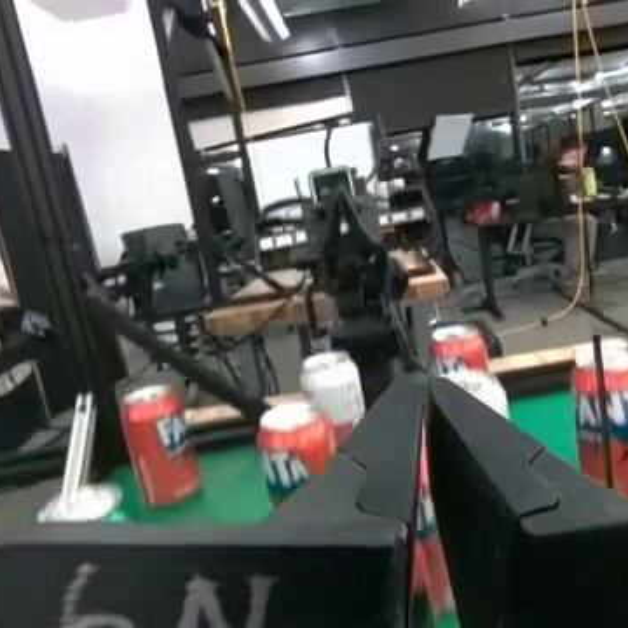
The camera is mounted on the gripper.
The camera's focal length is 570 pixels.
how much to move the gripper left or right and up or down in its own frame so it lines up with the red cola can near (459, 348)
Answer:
0.056 metres right and 0.135 metres down
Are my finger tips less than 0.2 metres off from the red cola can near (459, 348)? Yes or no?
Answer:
no
